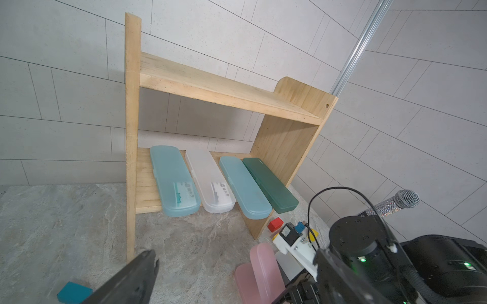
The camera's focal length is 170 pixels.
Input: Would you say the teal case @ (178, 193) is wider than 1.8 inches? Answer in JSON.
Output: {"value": true}
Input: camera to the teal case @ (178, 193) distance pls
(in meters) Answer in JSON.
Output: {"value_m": 0.337}
